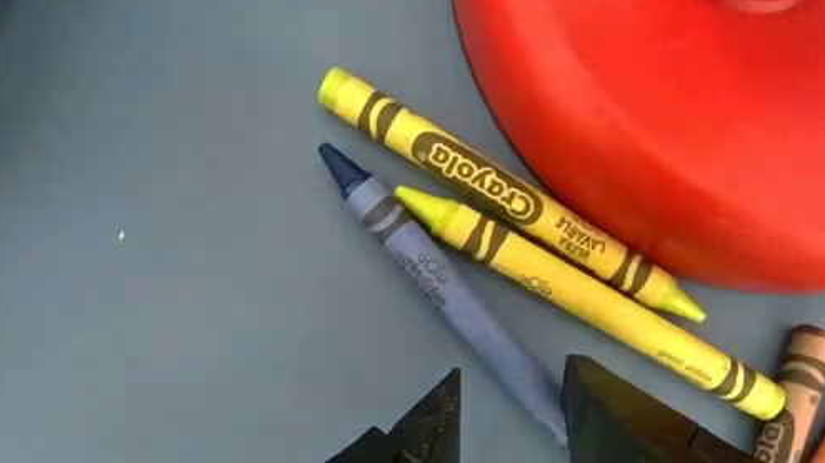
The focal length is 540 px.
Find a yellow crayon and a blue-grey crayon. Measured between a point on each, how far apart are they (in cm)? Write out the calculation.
Yellow crayon: at (357, 102), depth ≈ 10.5 cm
Blue-grey crayon: at (399, 232), depth ≈ 10.7 cm
Offset in the image plane ≈ 2.7 cm
Depth offset = 10.7 - 10.5 = 0.2 cm
Straight-line distance = √(offset in the image plane² + depth offset²) = √(2.7² + 0.2²) = 2.7 cm
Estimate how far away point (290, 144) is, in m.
0.11
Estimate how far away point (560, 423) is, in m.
0.11
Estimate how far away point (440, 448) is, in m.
0.07
